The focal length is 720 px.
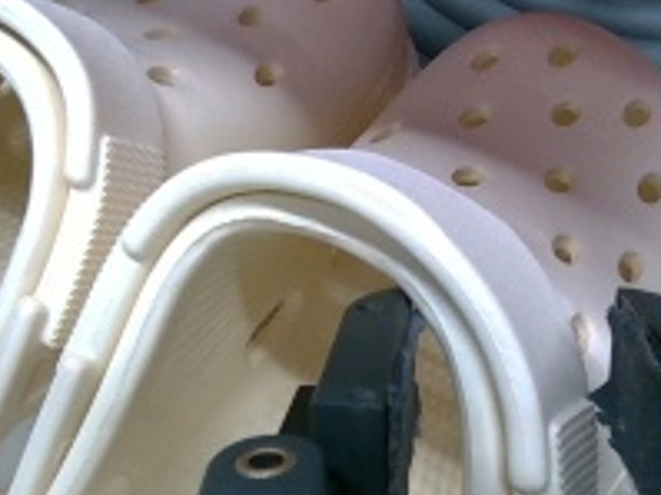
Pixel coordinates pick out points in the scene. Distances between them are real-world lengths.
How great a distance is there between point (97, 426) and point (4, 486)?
23 millimetres

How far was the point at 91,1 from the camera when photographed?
0.194 meters

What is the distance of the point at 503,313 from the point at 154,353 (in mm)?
61

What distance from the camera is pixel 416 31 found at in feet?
0.900

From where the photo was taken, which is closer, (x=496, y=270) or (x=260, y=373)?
(x=496, y=270)

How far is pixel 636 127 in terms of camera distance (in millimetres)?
165

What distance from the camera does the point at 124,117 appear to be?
0.439ft

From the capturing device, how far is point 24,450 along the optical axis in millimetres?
130

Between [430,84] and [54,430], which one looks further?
[430,84]

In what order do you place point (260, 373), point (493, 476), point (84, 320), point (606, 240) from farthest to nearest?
1. point (260, 373)
2. point (606, 240)
3. point (84, 320)
4. point (493, 476)

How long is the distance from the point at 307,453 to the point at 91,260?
0.224 ft

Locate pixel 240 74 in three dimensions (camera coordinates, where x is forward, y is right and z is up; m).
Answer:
(0.173, -0.019, 0.039)

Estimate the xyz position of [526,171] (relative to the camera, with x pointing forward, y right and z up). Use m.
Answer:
(0.159, 0.044, 0.017)

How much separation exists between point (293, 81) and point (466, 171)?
4.9cm

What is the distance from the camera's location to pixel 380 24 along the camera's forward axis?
0.664 feet

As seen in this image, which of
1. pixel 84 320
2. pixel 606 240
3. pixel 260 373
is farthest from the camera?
pixel 260 373

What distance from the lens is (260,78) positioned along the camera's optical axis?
180 millimetres

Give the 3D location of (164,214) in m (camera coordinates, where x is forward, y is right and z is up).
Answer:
(0.116, -0.025, 0.005)

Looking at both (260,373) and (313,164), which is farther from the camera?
(260,373)

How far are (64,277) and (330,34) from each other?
9.9 cm

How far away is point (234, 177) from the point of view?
11.0cm

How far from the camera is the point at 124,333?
0.400 feet
